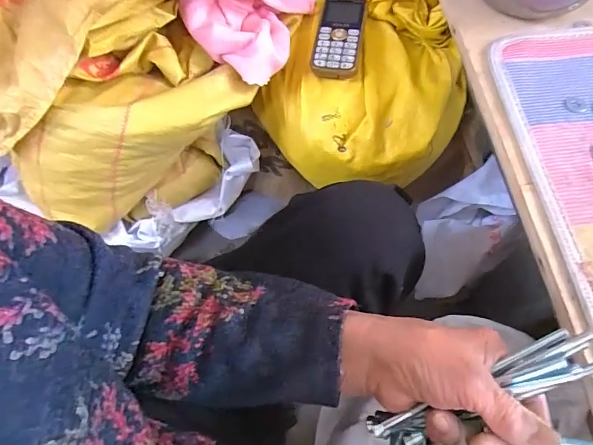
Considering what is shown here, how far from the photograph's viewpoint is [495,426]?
0.24 meters

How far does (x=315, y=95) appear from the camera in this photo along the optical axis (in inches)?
19.65

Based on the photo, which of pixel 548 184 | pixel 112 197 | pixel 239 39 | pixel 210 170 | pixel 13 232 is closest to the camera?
pixel 13 232

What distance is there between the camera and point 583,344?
23.5 cm

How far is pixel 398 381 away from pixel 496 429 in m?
0.06

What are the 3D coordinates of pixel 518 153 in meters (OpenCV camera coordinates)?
(0.204, -0.063, 0.343)

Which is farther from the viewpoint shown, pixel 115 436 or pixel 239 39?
pixel 239 39

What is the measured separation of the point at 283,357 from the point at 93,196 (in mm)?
346

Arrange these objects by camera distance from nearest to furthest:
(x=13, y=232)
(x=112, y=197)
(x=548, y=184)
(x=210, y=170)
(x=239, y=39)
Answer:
(x=13, y=232) → (x=548, y=184) → (x=239, y=39) → (x=112, y=197) → (x=210, y=170)

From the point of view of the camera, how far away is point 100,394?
0.27 meters

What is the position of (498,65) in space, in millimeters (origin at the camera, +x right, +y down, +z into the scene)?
(207, -161, 380)

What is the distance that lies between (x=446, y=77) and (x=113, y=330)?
453mm

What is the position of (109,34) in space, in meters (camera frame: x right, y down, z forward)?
(-0.189, -0.197, 0.440)

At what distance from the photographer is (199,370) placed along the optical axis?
32.6cm

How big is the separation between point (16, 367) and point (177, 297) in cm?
11.2

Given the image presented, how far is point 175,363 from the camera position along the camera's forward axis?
32.3 centimetres

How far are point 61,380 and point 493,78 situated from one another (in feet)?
1.35

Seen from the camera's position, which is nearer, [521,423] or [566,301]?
[521,423]

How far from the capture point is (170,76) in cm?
48.9

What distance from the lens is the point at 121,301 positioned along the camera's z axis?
12.72 inches

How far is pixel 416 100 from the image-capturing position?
48.3 centimetres

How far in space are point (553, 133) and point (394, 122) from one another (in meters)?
0.18

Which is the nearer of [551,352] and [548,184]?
[551,352]
